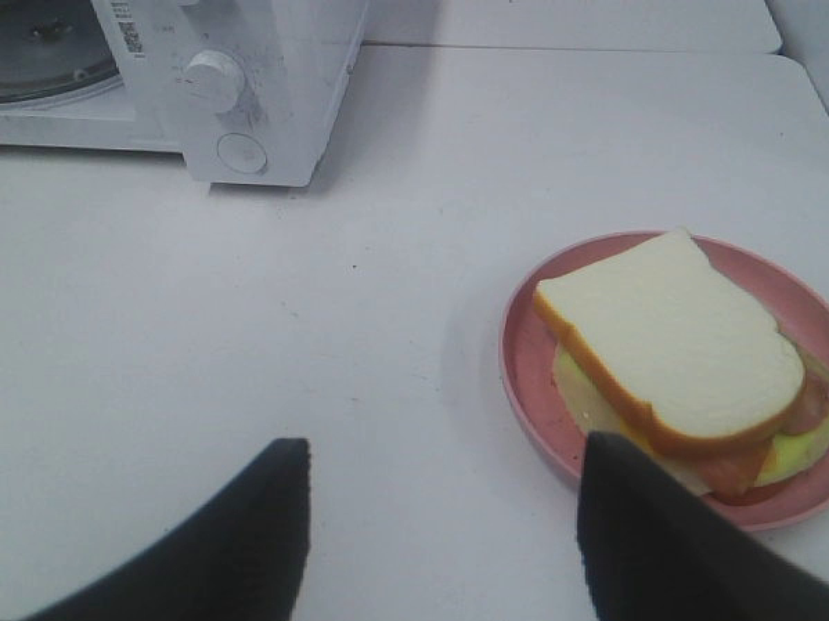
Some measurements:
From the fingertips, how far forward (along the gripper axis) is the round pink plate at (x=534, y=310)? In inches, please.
11.1
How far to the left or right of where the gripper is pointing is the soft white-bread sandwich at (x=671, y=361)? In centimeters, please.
12.3 right
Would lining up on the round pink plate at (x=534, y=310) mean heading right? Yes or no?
yes
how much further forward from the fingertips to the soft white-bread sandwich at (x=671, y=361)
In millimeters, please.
221
